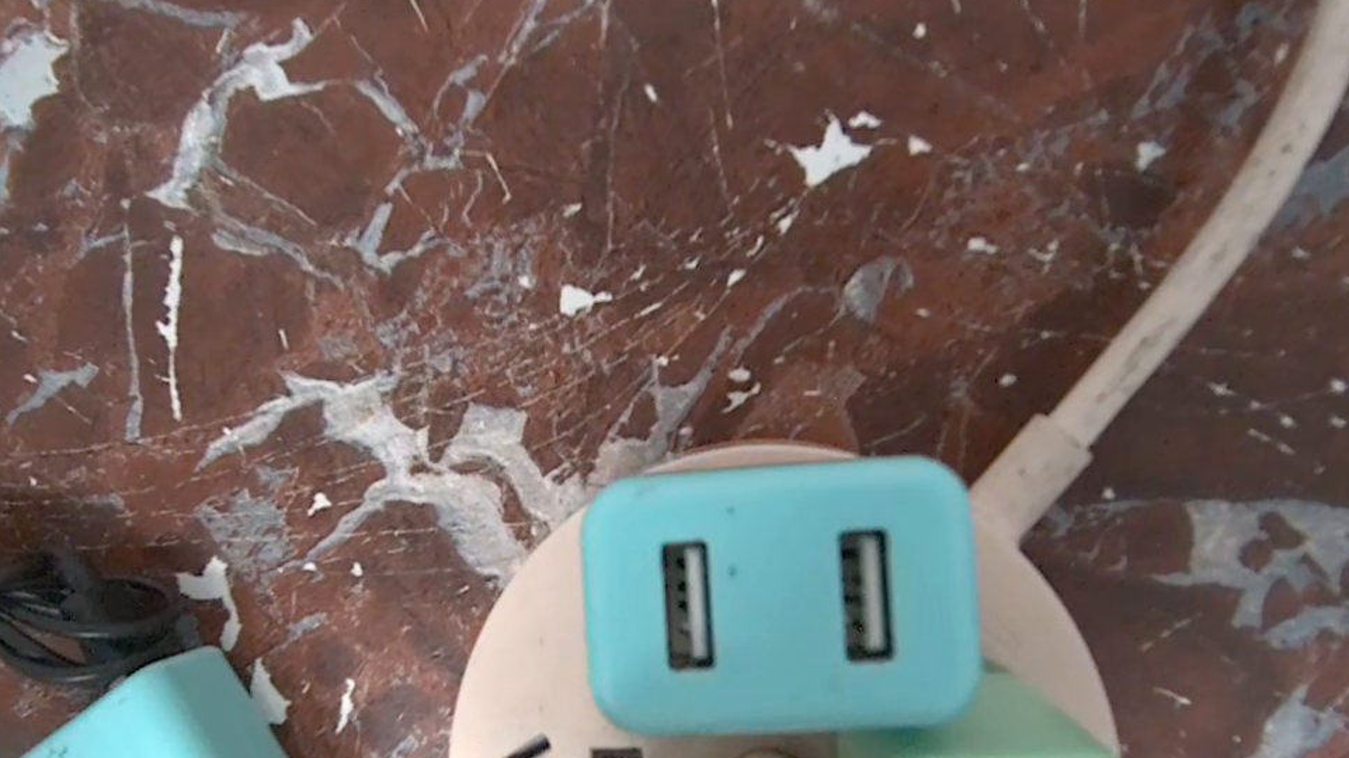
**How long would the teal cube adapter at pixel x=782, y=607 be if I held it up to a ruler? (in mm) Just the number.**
40

